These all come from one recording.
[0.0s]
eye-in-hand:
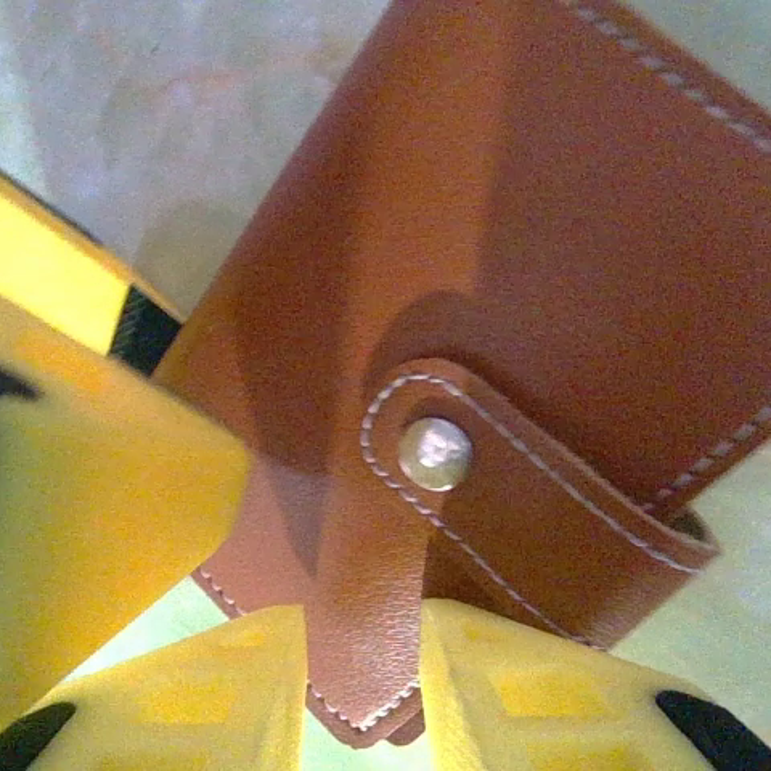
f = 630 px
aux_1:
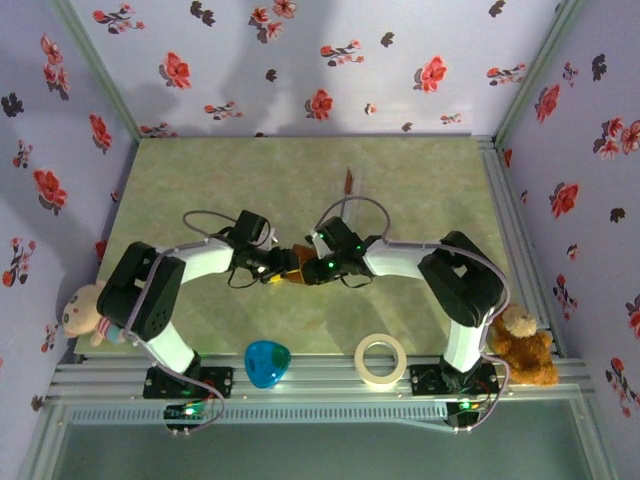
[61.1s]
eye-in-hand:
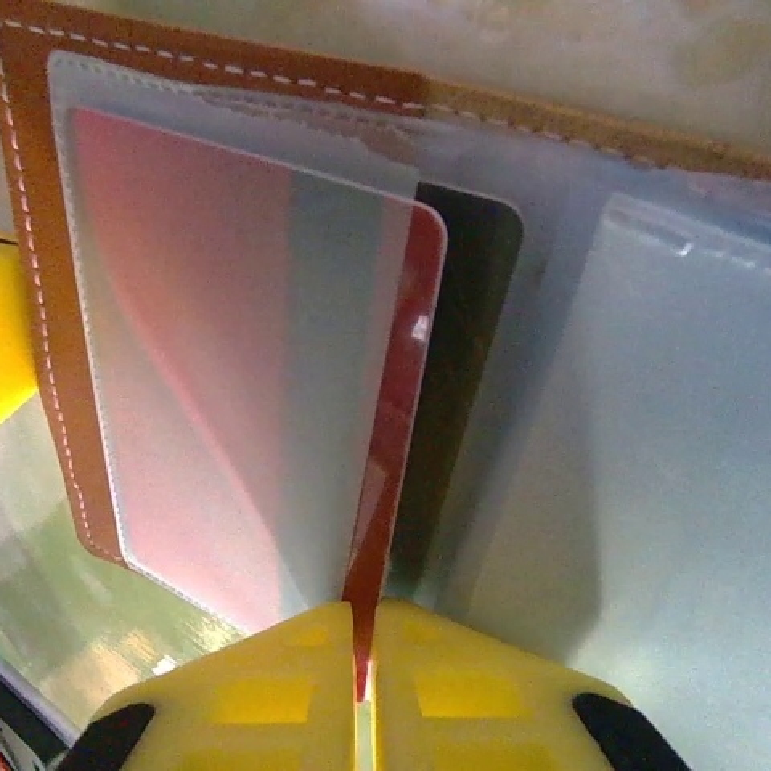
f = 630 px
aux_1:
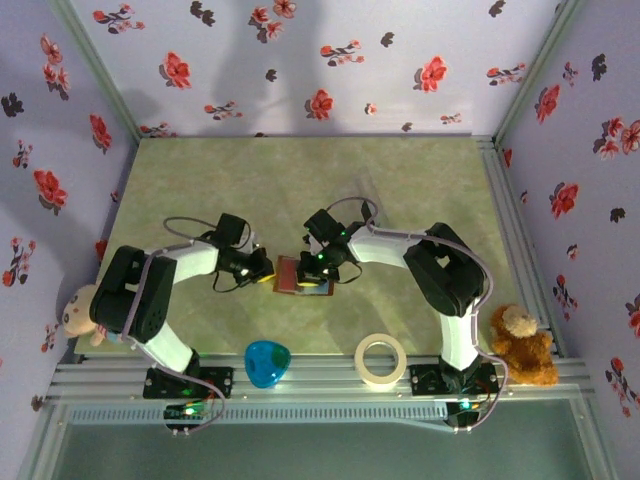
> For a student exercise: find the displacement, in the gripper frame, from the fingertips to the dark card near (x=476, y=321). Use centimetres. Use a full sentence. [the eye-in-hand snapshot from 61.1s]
The end effector reaches the dark card near (x=476, y=321) with its fingertips after moving 1.3 centimeters to the right, 4.8 centimeters up and 0.2 centimeters forward.
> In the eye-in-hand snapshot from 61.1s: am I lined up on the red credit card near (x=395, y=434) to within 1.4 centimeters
nope
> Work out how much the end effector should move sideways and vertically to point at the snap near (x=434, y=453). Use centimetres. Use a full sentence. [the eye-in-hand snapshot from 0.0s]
In the plane normal to the approach direction, the tool must move to align with the snap near (x=434, y=453) by 0.9 centimeters to the right and 3.0 centimeters up.
